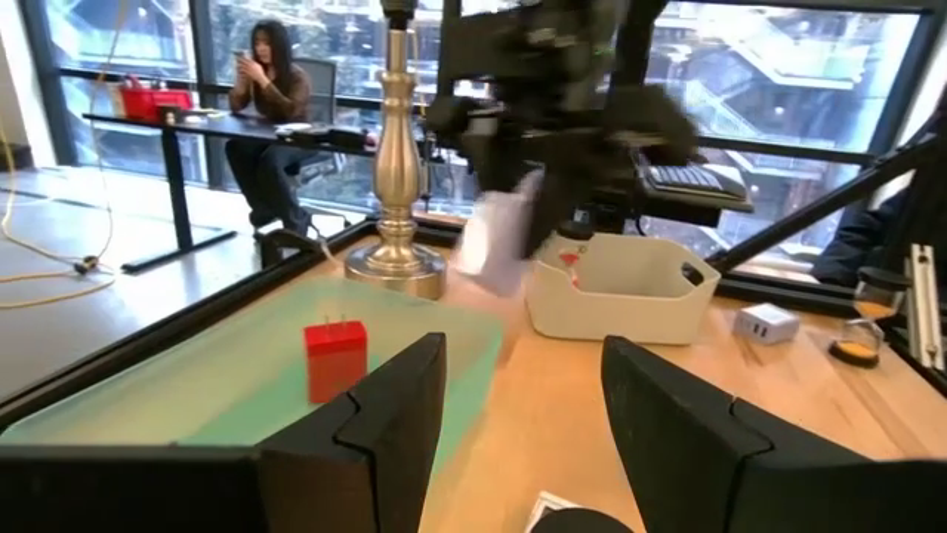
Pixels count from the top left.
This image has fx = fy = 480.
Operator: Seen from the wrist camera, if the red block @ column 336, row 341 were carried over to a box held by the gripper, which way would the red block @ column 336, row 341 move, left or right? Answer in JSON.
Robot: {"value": "right"}
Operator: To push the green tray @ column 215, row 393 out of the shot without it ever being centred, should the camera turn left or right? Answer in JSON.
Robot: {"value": "right"}
